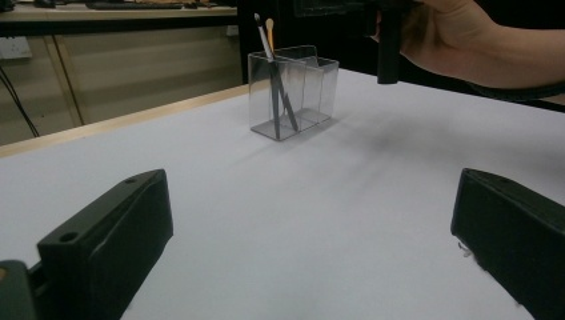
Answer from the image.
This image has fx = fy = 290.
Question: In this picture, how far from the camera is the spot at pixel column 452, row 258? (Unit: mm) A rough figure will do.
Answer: 218 mm

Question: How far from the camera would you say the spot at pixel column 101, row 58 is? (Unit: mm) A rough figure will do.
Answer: 1313 mm

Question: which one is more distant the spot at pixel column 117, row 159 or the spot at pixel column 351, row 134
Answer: the spot at pixel column 351, row 134

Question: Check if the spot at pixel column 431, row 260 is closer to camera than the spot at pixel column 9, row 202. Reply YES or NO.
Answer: YES

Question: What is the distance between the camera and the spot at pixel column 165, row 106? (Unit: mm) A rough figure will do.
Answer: 520 mm

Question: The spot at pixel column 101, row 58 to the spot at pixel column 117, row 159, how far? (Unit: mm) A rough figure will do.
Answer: 1272 mm

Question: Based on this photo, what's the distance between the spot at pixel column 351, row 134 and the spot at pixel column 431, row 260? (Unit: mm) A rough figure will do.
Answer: 220 mm

